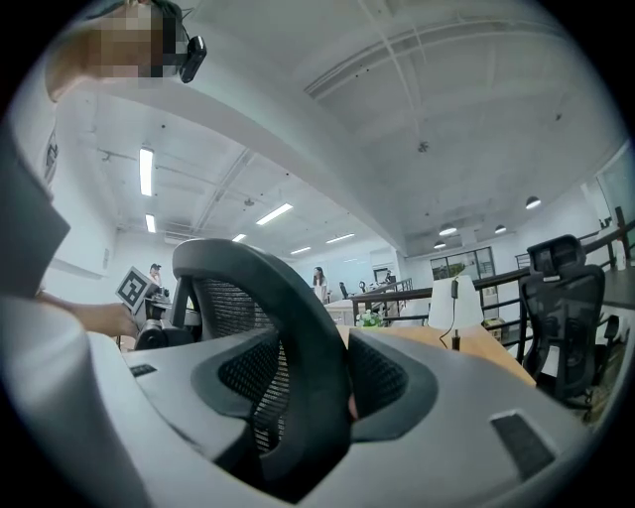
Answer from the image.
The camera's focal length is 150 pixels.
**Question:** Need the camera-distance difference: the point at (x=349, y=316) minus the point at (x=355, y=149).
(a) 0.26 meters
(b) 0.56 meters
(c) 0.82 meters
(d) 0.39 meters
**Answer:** (c) 0.82 meters

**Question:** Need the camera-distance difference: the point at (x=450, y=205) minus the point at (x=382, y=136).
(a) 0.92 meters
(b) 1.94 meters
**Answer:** (b) 1.94 meters

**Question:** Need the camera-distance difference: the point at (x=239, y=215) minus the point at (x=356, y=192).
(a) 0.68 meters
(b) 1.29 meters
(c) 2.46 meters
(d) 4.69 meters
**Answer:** (c) 2.46 meters

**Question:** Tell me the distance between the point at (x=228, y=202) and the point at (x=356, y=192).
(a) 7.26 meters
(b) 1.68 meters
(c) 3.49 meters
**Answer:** (c) 3.49 meters

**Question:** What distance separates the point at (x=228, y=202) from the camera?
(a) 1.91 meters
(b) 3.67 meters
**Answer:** (b) 3.67 meters

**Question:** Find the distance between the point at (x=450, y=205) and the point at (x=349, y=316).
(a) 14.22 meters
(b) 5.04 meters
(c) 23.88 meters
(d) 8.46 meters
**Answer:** (b) 5.04 meters

